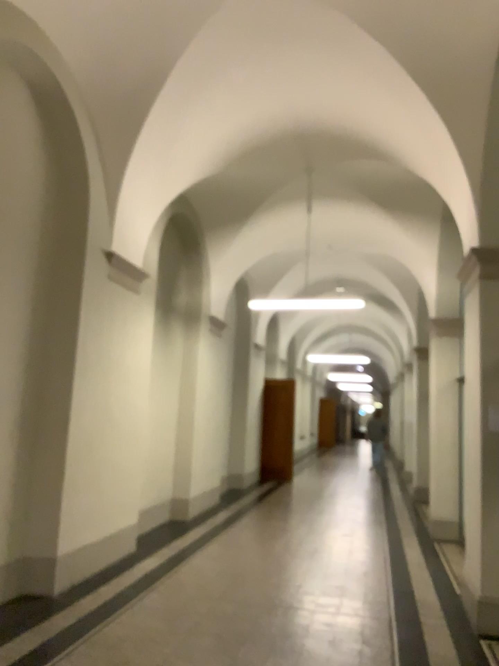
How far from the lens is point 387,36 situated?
4555 millimetres

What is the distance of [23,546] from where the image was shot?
15.1 feet

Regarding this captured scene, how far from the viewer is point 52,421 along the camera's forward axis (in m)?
4.83

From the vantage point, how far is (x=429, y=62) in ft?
14.8

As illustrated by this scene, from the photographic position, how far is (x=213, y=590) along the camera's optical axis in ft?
16.1

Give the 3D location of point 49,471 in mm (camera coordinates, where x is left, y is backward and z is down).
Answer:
(1692, -4773, 1175)

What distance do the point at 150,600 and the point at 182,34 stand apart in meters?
4.76

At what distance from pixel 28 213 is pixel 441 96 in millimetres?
3554

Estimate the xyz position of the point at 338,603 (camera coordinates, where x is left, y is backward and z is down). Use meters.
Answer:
(-0.73, -4.72, 2.26)

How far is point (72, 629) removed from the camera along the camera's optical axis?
13.0 feet

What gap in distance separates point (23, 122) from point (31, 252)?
41.3 inches

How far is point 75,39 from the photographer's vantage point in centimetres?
450

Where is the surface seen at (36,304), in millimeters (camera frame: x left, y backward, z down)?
(1862, -4934, -232)

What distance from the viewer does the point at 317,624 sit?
4.32 metres

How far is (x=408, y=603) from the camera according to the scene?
469cm
